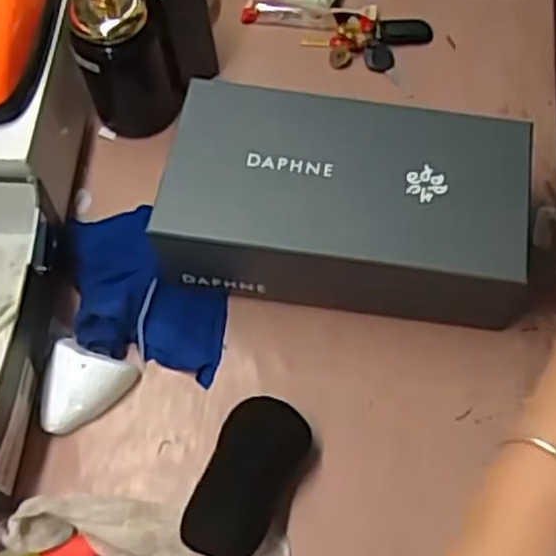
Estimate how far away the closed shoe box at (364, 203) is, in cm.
68.8
